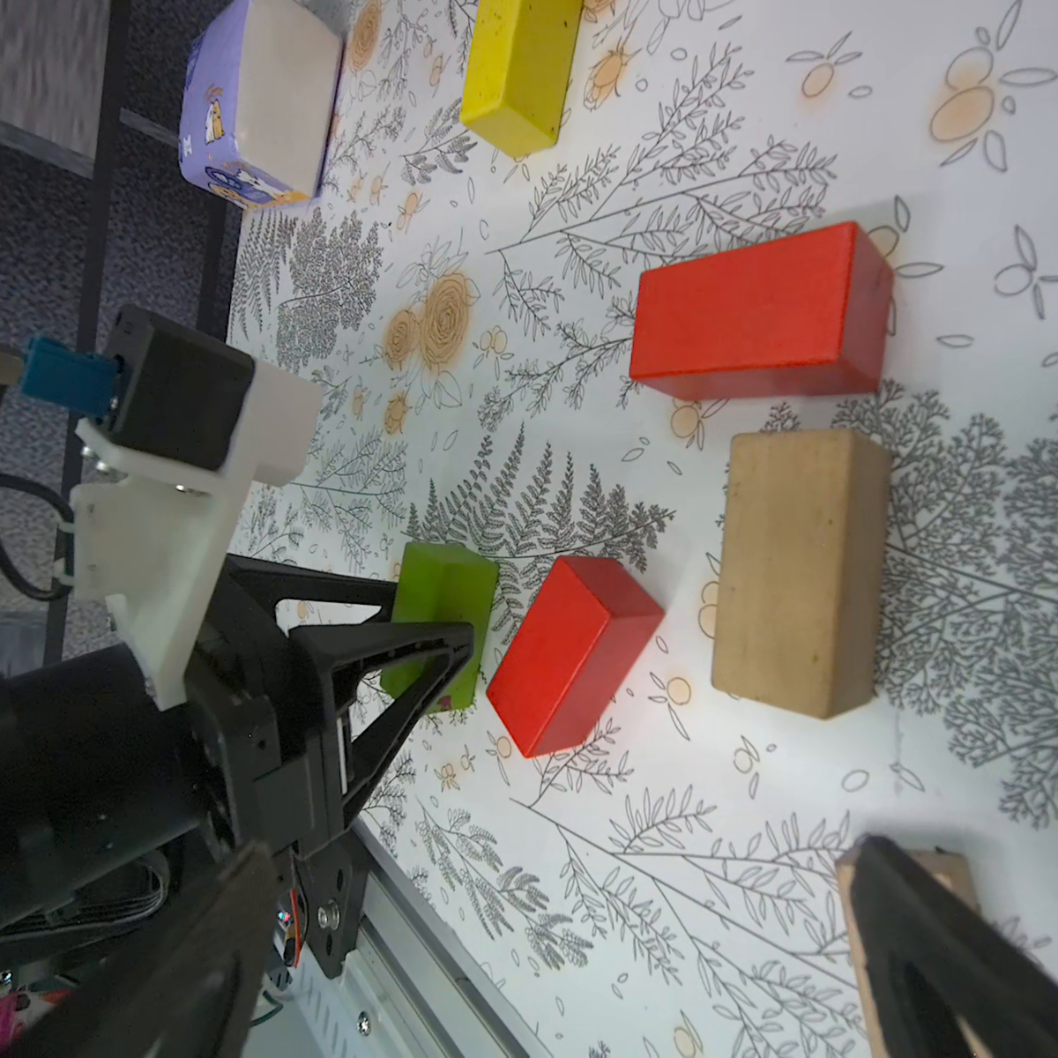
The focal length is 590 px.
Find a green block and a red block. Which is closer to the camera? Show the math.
Green block: pixel (453, 579), depth ≈ 23.4 cm
Red block: pixel (570, 654), depth ≈ 18.1 cm
Compare the depths: 18.1 < 23.4
Closer: red block
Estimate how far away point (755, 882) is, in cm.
16.4
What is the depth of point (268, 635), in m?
0.170
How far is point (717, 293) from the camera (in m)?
0.152
